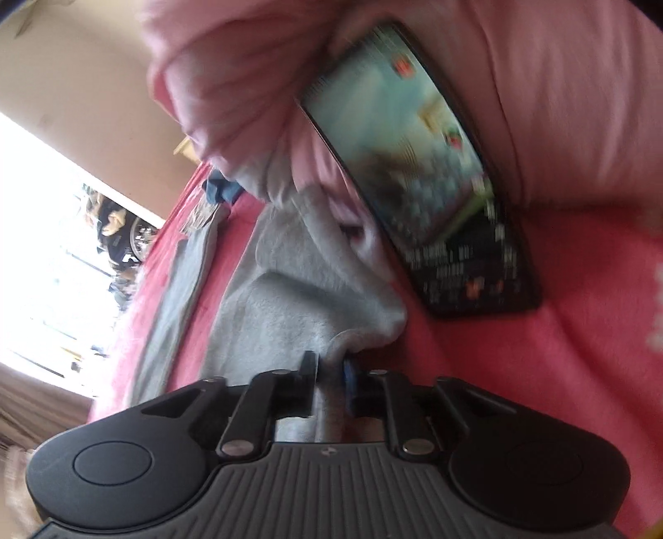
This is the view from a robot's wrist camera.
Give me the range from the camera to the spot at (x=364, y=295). About 15.3cm.
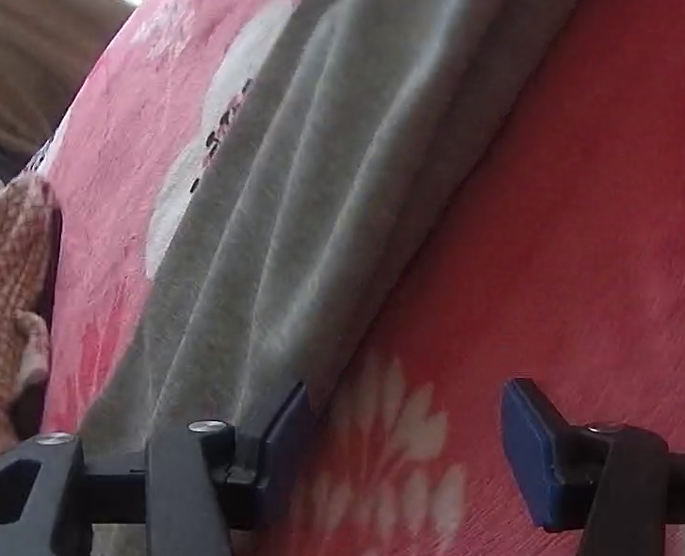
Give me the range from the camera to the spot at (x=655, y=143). About 17.4cm.
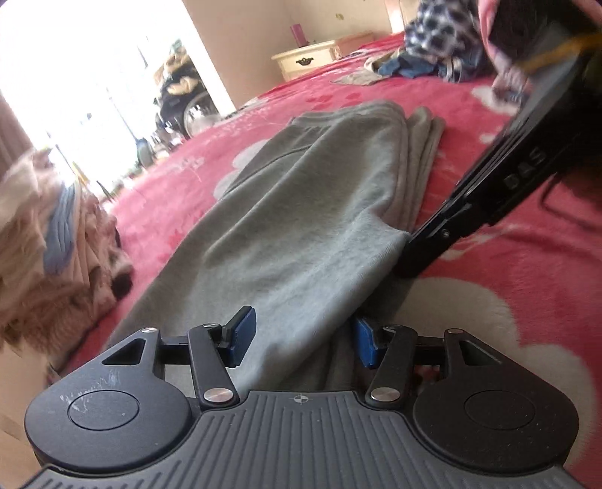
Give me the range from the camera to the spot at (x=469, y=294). About 18.0cm.
